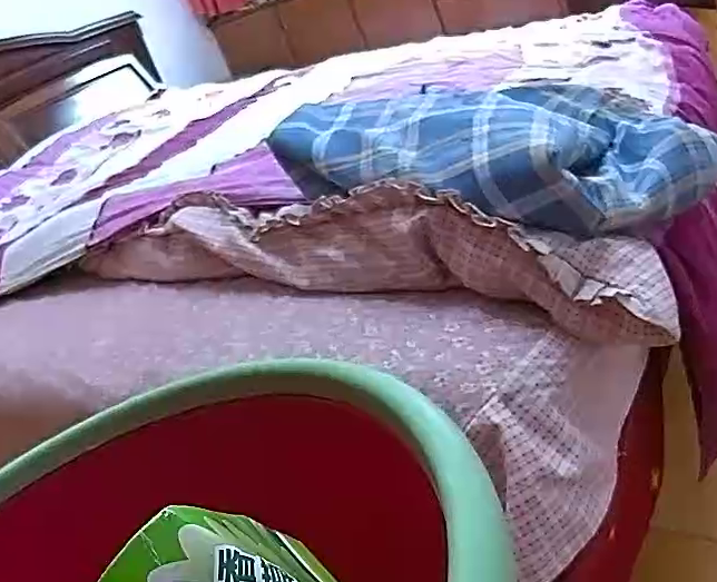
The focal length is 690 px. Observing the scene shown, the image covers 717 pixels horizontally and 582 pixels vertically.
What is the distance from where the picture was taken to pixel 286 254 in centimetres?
64.3

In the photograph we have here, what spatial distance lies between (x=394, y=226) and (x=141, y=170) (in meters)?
1.075

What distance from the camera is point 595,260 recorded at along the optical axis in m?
0.470

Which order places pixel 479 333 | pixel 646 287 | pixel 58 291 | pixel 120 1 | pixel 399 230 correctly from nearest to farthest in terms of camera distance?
1. pixel 646 287
2. pixel 479 333
3. pixel 399 230
4. pixel 58 291
5. pixel 120 1

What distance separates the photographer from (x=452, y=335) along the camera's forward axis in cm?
50.0

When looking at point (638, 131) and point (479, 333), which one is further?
point (638, 131)

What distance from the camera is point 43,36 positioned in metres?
2.454

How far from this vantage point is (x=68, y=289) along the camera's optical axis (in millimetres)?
973

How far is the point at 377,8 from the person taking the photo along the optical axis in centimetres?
286.8

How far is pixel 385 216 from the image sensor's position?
549mm

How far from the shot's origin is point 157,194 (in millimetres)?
868

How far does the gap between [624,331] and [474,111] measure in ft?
0.735

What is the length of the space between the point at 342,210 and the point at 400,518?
1.283 feet

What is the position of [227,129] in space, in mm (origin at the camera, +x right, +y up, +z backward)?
(-274, 369, -1496)

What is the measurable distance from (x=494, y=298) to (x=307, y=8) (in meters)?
2.866

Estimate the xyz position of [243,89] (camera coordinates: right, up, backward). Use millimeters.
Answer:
(-350, 681, -2202)

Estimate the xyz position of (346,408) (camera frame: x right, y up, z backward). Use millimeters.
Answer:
(-4, -41, -237)

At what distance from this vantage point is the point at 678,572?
766mm

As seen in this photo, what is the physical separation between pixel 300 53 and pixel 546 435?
301.6 cm

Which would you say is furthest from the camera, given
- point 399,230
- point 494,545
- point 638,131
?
point 638,131

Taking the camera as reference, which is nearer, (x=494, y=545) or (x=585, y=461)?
(x=494, y=545)

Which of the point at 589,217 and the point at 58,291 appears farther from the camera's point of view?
the point at 58,291

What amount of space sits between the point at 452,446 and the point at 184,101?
2419 mm
